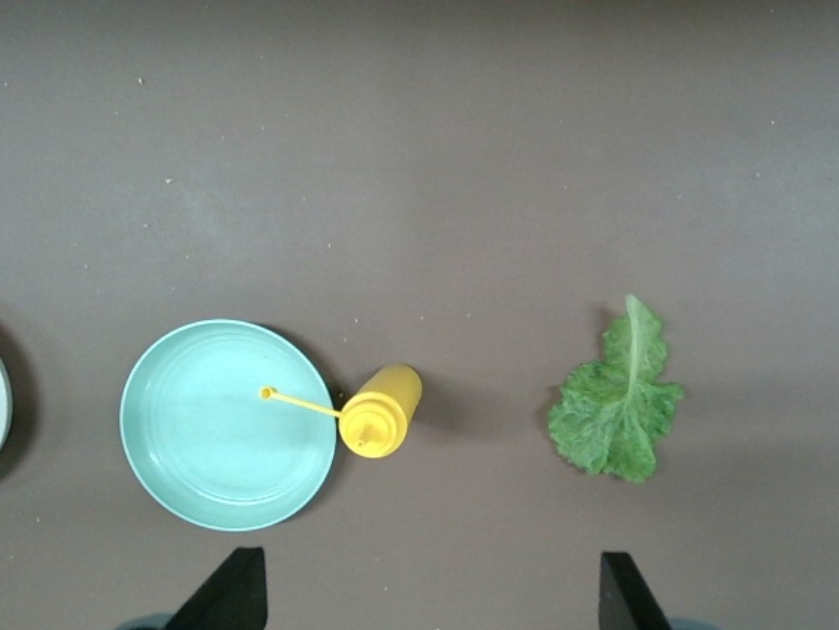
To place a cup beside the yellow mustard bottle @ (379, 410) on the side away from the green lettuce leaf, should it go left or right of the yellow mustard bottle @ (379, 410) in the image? Left
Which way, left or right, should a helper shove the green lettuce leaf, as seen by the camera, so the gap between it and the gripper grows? Right
